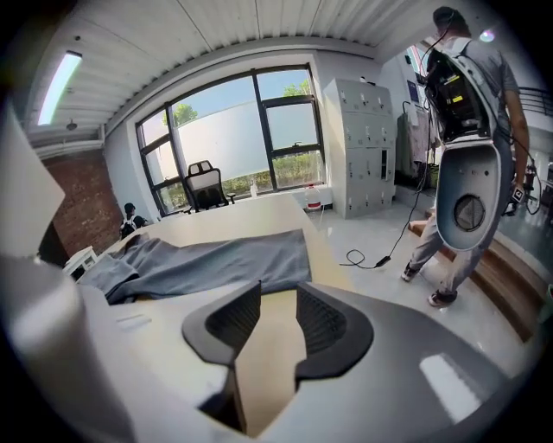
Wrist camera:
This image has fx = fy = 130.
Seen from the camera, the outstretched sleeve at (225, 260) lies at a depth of 0.2 m.
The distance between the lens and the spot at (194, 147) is 1.9 m.
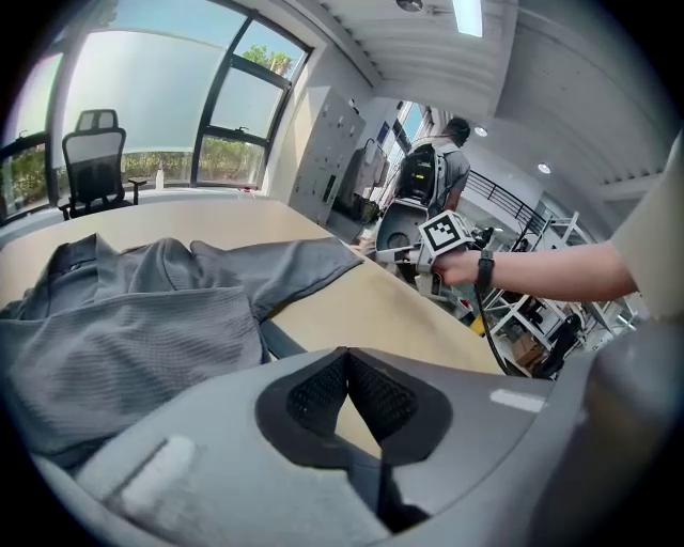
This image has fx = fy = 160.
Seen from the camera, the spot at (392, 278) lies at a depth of 0.5 m.
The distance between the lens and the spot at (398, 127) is 3.3 m.
